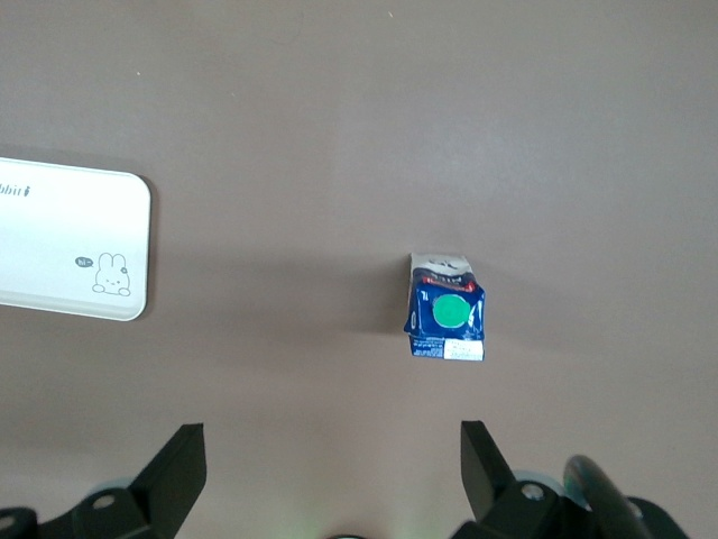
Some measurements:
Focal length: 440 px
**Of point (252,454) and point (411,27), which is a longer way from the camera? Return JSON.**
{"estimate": "point (252,454)"}

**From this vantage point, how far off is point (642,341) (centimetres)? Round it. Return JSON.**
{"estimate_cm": 61}

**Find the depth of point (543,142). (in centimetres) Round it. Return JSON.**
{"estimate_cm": 58}

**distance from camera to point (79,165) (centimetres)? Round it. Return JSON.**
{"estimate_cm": 63}

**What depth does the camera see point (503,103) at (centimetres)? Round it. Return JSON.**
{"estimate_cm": 57}

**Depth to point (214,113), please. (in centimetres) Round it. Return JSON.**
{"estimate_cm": 60}

